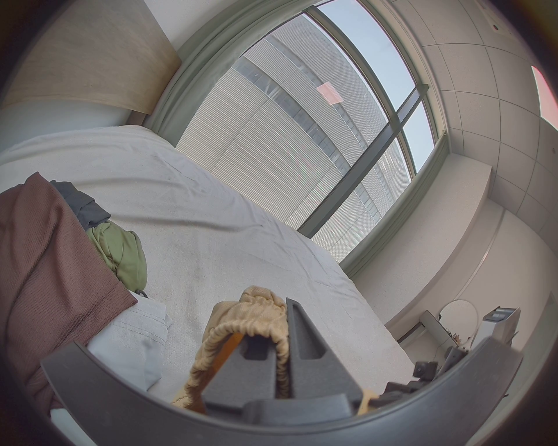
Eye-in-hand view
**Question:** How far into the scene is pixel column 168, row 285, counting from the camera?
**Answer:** 21.0 centimeters

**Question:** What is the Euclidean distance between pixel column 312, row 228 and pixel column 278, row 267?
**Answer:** 97.8 centimeters

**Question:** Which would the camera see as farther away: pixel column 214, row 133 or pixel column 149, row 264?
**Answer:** pixel column 214, row 133

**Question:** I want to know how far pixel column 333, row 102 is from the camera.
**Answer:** 103.5 centimeters

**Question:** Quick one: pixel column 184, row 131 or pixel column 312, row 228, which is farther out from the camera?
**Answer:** pixel column 312, row 228

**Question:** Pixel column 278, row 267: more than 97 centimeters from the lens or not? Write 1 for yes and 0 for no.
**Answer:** 0

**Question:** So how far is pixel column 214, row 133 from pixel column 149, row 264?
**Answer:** 100.4 centimeters

